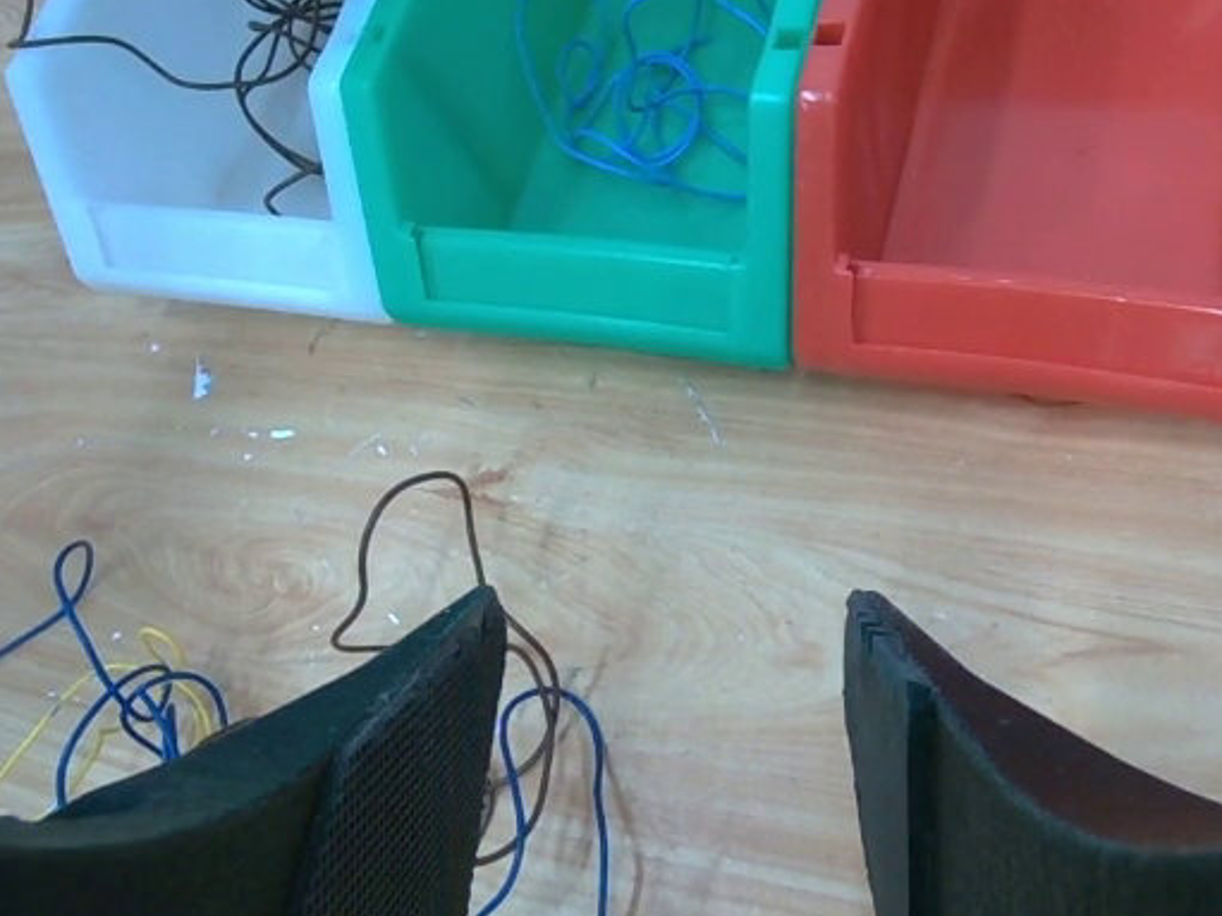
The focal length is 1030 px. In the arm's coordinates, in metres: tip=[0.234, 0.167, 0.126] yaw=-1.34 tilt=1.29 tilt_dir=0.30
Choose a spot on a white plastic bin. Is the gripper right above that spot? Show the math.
White plastic bin: at (159, 168)
Where the gripper would land: (810, 749)
Offset right in the image ~ -0.210 m
Offset up in the image ~ 0.194 m
Image right, in the arm's axes = (cos(yaw), sin(yaw)) = (cos(-1.34), sin(-1.34)) = (0.229, -0.973)
Image up, in the arm's axes = (-sin(yaw), cos(yaw)) = (0.973, 0.229)
Move = offset right * image right + offset up * image up = -0.210 * (0.229, -0.973) + 0.194 * (0.973, 0.229) = (0.141, 0.249) m
New position = tip + move = (0.234, 0.167) + (0.141, 0.249) = (0.375, 0.416) m
Distance to move = sqrt(0.141**2 + 0.249**2) = 0.286 m
Lined up (within 0.02 m)? 0.286 >= 0.02, so no
